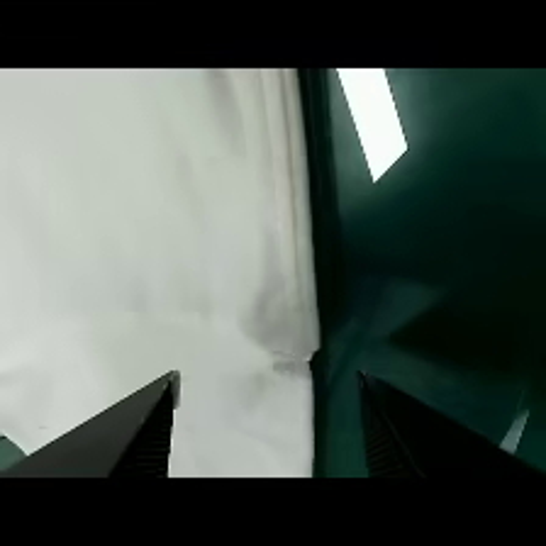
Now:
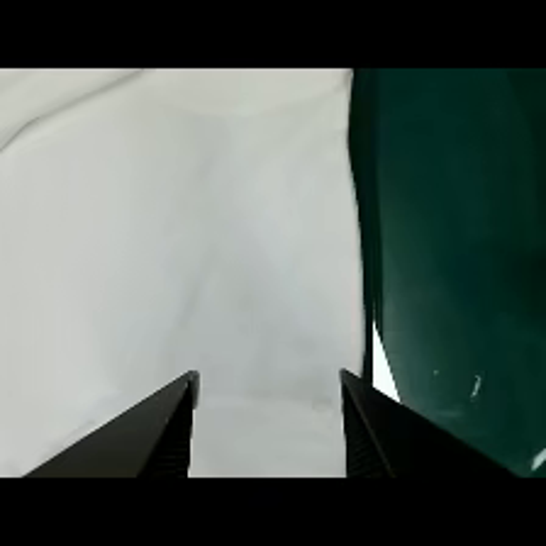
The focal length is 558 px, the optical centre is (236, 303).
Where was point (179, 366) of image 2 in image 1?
[76, 222]
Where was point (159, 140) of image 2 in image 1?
out of view
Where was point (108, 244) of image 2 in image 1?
out of view
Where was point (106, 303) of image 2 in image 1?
out of view
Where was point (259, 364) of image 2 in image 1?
[187, 217]
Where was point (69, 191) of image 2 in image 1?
out of view
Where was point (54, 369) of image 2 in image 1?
out of view
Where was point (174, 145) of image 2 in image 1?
out of view
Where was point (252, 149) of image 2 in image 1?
out of view
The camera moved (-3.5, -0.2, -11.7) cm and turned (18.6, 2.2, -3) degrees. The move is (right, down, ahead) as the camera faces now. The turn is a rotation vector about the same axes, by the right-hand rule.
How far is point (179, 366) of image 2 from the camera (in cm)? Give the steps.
Same point in image 1: (76, 222)
Lens distortion: small
Corrected for the turn = (76, 222) rotated by (-18.6, -2.2, 3) degrees = (52, 396)
Parallax in x = 52 - 179 = -127 px
Pixels from centre = 52 - 236 = -184 px
Depth = (focal length * move right - pixels from centre * move ahead) / parallax = (558 * (-3.5) - (-184) * (-11.7)) / (-127) = (-1953 - 2152.8) / (-127) = -4105.8 / (-127) = 32.3 cm
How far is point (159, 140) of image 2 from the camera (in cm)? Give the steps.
Same point in image 1: out of view, so can't triangulate
Depth ~ 30.1 cm
